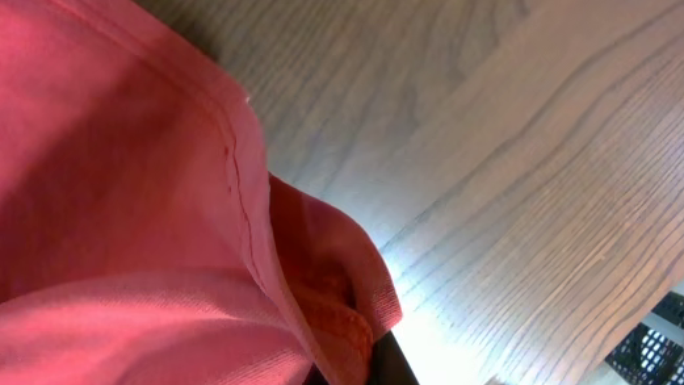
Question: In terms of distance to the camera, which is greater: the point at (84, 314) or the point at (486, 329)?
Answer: the point at (486, 329)

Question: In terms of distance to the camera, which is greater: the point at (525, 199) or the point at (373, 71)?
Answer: the point at (525, 199)

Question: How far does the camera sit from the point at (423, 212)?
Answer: 24.8 cm

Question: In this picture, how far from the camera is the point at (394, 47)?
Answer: 21.7 cm

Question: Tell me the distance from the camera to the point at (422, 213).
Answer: 24.8 cm

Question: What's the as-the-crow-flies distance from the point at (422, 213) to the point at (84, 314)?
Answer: 17.5 cm

